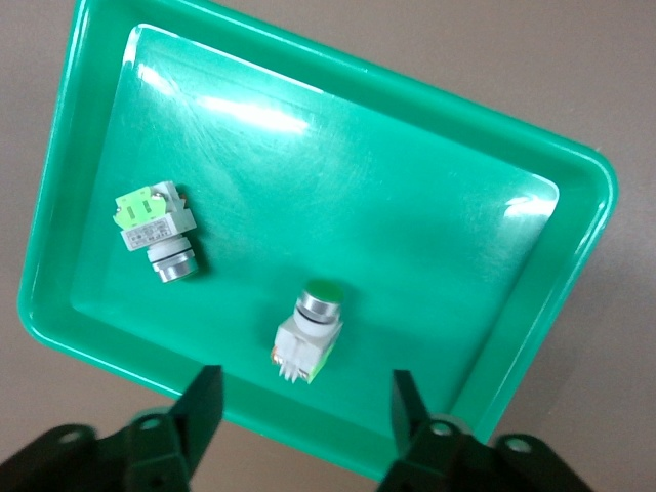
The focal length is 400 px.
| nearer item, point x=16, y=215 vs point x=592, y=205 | point x=592, y=205 |
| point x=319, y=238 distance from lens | 10.7 in |
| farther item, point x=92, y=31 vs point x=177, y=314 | point x=177, y=314 |
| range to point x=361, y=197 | 10.3 in |
